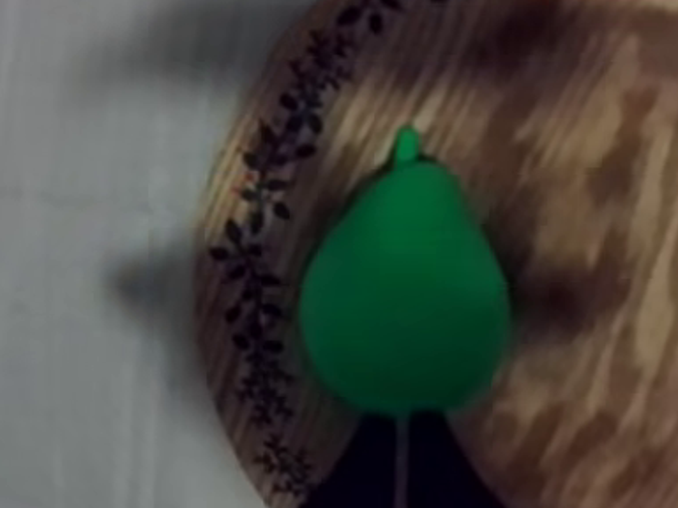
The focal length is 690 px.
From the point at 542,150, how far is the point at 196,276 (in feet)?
0.43

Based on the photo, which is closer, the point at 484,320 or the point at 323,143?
the point at 484,320

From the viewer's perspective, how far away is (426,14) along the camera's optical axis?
0.744 ft

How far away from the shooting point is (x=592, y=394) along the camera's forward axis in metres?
0.24

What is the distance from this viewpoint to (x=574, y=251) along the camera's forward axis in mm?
231

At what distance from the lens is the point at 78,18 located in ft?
0.85

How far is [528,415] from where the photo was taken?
0.24 meters

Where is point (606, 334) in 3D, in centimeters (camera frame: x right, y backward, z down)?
(9.5, -23.2, 2.9)

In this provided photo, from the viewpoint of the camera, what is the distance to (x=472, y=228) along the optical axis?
0.676 feet

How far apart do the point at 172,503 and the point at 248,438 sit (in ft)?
0.19

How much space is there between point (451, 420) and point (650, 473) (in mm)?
81

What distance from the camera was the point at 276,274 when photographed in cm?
24.6

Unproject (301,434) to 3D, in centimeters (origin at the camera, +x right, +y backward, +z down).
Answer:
(-1.5, -25.2, 6.8)

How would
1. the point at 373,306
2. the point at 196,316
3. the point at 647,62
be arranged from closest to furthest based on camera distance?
the point at 373,306 → the point at 647,62 → the point at 196,316

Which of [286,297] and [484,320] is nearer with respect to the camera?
[484,320]

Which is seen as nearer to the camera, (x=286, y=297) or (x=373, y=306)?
(x=373, y=306)

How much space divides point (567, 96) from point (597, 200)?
0.125 ft

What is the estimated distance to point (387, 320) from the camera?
19.4 cm

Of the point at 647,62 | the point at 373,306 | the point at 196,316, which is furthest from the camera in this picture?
the point at 196,316

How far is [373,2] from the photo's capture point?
22.8cm

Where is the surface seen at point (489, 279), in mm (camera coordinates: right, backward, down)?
(44, -199, 7)

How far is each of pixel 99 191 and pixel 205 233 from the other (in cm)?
5.5

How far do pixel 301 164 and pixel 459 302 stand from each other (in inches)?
3.16
